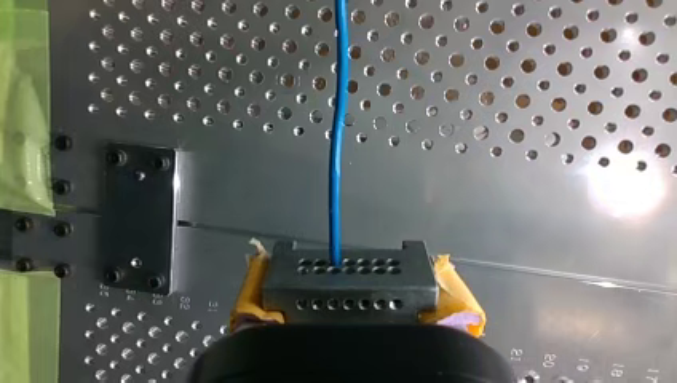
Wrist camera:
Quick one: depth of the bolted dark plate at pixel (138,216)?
32.3 centimeters
